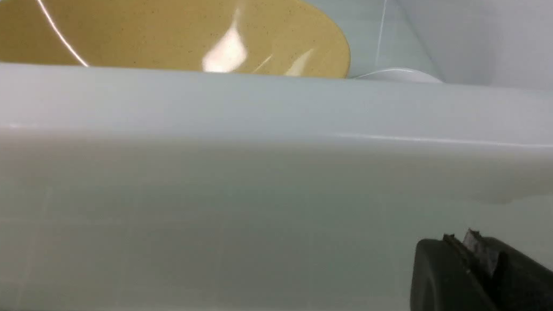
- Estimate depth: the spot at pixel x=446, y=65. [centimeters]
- About 44.2cm from the camera.
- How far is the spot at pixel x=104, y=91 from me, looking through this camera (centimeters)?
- Its depth is about 13.3cm.
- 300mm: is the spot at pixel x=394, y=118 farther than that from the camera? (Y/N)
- N
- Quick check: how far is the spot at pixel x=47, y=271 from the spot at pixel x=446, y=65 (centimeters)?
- Roughly 37.0cm in a straight line.
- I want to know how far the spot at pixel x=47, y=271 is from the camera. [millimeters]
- I'd say 205mm.
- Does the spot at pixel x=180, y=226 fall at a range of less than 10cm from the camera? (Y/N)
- N
